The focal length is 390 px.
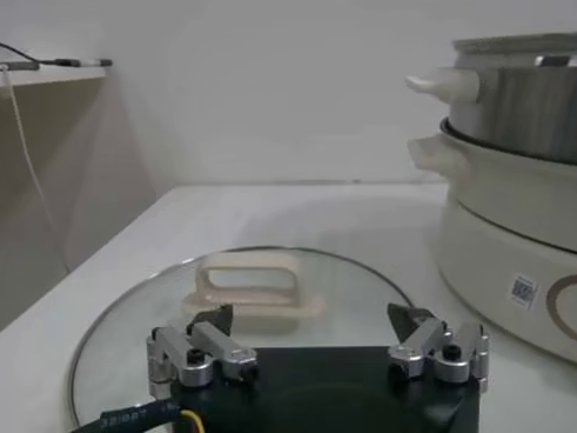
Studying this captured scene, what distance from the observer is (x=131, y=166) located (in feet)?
2.326

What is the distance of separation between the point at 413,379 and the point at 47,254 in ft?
2.797

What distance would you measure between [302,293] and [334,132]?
1.314 feet

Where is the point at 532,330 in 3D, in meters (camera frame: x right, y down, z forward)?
(0.178, 0.082, 0.276)

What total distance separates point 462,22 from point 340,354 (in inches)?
22.30

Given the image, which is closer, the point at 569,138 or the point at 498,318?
the point at 569,138

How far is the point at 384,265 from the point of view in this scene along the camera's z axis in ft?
1.367

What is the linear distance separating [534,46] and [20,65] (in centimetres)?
55.0

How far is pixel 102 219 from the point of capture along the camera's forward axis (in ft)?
2.486

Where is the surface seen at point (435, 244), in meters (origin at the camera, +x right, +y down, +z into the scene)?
(0.173, 0.033, 0.453)

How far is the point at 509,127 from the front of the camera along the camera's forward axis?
0.848ft

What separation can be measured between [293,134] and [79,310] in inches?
16.47

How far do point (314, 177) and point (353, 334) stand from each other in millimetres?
393

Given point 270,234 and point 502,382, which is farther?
point 270,234

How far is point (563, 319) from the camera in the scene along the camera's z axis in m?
0.257

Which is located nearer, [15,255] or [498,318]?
[498,318]

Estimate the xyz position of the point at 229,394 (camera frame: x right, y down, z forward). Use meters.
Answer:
(-0.022, 0.066, 0.143)

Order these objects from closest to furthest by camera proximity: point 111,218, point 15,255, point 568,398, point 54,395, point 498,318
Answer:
1. point 568,398
2. point 54,395
3. point 498,318
4. point 111,218
5. point 15,255

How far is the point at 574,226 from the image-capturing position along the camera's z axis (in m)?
0.241

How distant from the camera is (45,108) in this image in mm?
686

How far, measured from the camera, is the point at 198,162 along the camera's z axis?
69.2 centimetres

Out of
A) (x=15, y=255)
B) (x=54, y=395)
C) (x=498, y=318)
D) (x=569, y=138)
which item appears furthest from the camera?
(x=15, y=255)

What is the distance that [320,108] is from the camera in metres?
0.631
